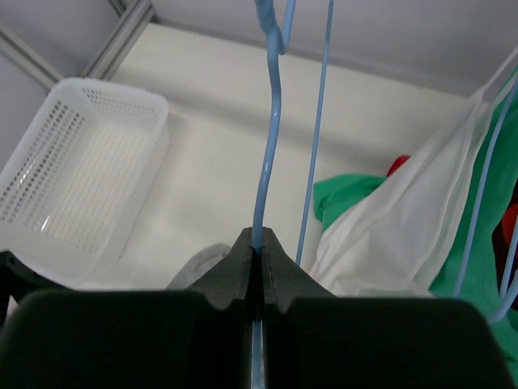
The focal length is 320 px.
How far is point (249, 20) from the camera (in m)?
0.67
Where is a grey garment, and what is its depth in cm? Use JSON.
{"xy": [205, 259], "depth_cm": 55.7}
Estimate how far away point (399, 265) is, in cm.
30.3
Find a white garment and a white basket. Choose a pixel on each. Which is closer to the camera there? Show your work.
White garment: at (387, 247), depth: about 34.5 cm
White basket: at (79, 172), depth: about 65.9 cm
Comparison: 34.5 < 65.9
Closer to the camera: white garment
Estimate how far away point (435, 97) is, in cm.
58.5
